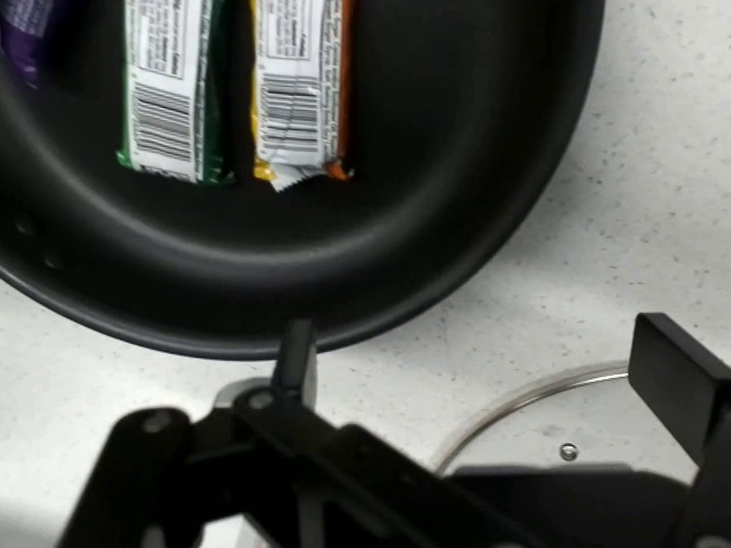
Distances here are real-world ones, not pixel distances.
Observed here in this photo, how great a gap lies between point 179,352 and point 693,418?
21.3 centimetres

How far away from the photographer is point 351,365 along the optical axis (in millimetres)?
345

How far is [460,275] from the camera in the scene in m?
0.243

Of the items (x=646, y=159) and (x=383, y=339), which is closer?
(x=646, y=159)

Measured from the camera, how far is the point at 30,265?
0.870 ft

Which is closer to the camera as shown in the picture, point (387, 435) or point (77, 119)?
point (77, 119)

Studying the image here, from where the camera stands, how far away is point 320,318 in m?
0.274

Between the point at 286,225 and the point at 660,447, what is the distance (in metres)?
0.263

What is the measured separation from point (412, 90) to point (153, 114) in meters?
0.112

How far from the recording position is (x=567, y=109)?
20.8 cm

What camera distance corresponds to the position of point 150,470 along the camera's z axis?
9.3 cm

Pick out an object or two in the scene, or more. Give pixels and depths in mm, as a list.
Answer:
- lid (551, 418): 354 mm

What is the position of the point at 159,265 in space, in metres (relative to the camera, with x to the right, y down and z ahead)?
(-0.104, -0.004, 0.297)

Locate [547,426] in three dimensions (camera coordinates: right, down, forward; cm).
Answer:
(11.0, 9.2, 35.8)

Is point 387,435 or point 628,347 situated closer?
point 628,347

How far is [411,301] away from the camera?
0.825ft

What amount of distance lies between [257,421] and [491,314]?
235mm

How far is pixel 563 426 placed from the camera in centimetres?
35.7
